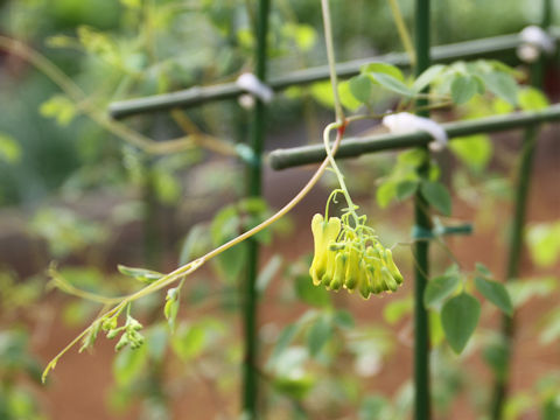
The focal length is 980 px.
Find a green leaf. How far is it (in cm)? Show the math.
Location: (460, 320)
Endpoints: (454, 350), (466, 293)
Apparent size = √((466 - 454)² + (350 - 293)²) = 58 px
Real size ≈ 4.0 cm
Depth = focal length · real size / apparent size = 980 · 4.0 / 58 = 67.6 cm
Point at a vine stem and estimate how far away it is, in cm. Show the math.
Location: (205, 257)
Endpoints: (42, 376), (341, 140)
Apparent size = √((341 - 42)² + (376 - 140)²) = 381 px
Real size ≈ 22.4 cm
Depth = focal length · real size / apparent size = 980 · 22.4 / 381 = 57.6 cm
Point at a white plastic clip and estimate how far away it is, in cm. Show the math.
Location: (417, 125)
Endpoints: (384, 117), (447, 139)
Apparent size = √((447 - 384)² + (139 - 117)²) = 67 px
Real size ≈ 4.7 cm
Depth = focal length · real size / apparent size = 980 · 4.7 / 67 = 68.7 cm
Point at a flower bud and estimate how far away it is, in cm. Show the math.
Location: (322, 244)
Endpoints: (315, 285), (329, 218)
Apparent size = √((329 - 315)² + (285 - 218)²) = 68 px
Real size ≈ 3.8 cm
Depth = focal length · real size / apparent size = 980 · 3.8 / 68 = 54.8 cm
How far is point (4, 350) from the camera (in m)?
0.968
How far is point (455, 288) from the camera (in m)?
0.670
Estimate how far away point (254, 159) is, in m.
0.822
